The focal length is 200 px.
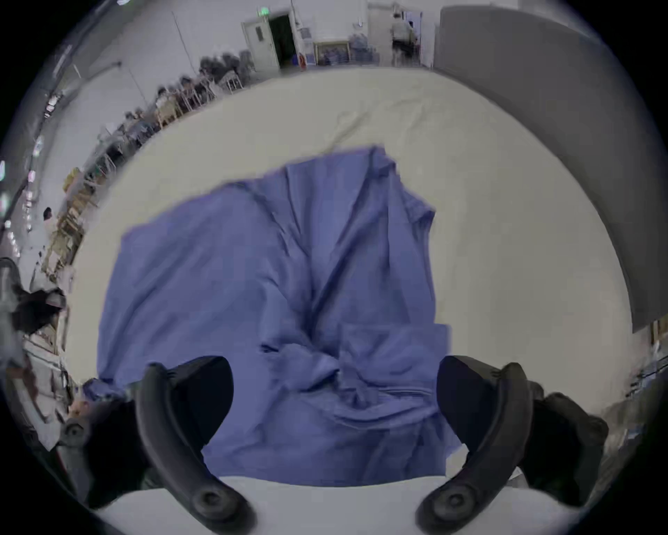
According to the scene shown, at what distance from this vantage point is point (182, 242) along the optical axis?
9.46 inches

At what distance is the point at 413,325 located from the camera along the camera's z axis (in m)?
0.16

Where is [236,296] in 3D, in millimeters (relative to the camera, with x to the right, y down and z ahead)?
(-104, 30, 193)

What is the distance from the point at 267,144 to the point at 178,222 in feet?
0.72

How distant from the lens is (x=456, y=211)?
20.9 cm

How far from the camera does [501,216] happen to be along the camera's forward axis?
0.656 feet

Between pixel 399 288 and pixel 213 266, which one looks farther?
pixel 213 266

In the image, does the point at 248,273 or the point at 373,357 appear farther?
the point at 248,273

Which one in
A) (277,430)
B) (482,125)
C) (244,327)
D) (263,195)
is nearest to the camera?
(277,430)

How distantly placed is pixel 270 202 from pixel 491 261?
281 mm

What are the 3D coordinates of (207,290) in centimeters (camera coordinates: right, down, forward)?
(-14.7, 2.6, 20.0)

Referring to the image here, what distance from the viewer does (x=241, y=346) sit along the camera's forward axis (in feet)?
0.56

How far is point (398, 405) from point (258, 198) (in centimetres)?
29.0

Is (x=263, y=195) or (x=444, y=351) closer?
(x=444, y=351)

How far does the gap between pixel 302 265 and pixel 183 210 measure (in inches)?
10.59

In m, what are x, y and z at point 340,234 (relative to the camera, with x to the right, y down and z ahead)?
(0.007, -0.035, 0.205)

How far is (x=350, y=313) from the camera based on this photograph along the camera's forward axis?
172 mm

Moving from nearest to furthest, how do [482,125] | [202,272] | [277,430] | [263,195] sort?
1. [277,430]
2. [202,272]
3. [263,195]
4. [482,125]

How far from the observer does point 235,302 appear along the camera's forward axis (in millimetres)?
191

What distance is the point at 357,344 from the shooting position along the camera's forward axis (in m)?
0.16

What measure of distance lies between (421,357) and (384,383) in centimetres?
3.9

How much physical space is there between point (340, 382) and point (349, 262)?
0.11 m

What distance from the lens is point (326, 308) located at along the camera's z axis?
0.18 meters
